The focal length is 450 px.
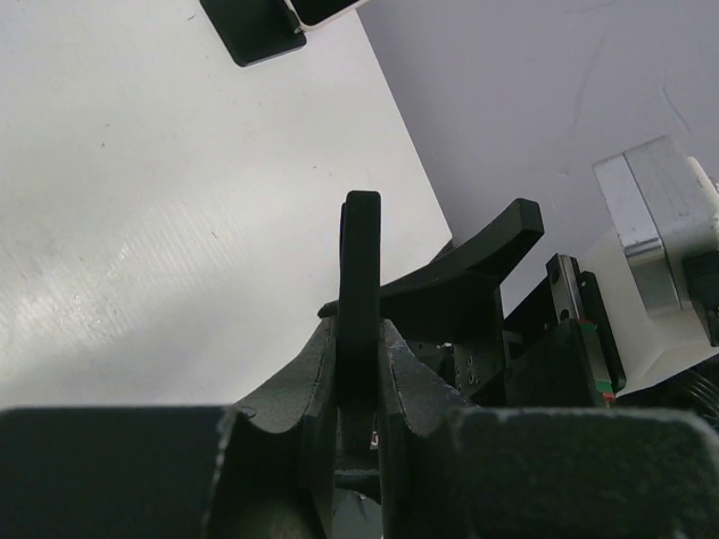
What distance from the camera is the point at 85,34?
324 millimetres

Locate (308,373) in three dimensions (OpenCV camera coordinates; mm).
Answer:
(-11, 22, 95)

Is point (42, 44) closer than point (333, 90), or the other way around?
point (42, 44)

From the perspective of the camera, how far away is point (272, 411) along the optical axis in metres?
0.07

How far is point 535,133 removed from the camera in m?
0.61

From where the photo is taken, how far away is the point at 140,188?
0.33 m

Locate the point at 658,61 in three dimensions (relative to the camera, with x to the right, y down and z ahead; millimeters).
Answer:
(347, -241, 513)

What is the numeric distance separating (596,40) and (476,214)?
10.96 inches

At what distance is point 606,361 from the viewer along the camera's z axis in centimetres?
15.6

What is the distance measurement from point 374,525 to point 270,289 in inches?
10.03

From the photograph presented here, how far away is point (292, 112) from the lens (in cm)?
47.4

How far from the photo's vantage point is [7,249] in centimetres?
26.3

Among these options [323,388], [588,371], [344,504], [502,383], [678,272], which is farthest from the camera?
[344,504]

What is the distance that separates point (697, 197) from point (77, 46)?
38.0cm

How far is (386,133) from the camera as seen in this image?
606 millimetres

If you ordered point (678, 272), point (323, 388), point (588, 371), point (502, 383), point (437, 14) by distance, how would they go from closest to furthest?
1. point (323, 388)
2. point (678, 272)
3. point (588, 371)
4. point (502, 383)
5. point (437, 14)

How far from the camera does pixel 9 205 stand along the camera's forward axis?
26.9 cm

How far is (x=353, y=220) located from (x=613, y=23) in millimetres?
549

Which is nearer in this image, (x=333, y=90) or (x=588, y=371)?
(x=588, y=371)

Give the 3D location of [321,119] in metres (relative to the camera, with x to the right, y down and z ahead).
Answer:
(-0.043, -0.169, 0.508)

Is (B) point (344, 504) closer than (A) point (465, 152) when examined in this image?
Yes

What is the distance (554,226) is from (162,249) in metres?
0.55

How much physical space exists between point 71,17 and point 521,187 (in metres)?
0.56
